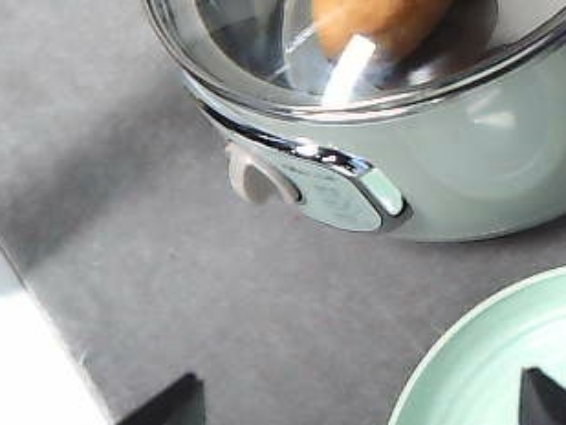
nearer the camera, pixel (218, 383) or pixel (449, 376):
Pixel (449, 376).
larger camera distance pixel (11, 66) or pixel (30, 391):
Pixel (11, 66).
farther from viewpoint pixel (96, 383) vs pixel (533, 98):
Pixel (96, 383).
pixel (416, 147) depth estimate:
29.9 centimeters.
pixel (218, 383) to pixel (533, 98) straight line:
23.2 centimeters.
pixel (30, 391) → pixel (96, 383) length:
4.5 centimeters.
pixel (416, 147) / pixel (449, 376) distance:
11.3 centimeters.
